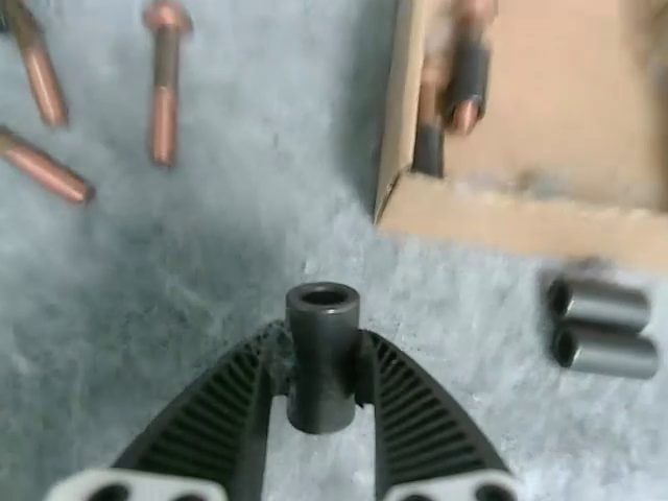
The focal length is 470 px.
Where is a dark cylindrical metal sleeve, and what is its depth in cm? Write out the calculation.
Position in the image: (323, 313)
Edges: (321, 282), (325, 433)
Apparent size = sqrt((325 - 321)**2 + (433 - 282)**2) = 151 px
Real size ~ 3.8 cm
Depth = focal length * real size / apparent size = 470 * 3.8 / 151 = 11.8 cm
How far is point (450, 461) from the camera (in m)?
0.082
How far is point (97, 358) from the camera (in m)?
0.169
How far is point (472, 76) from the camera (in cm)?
21.7
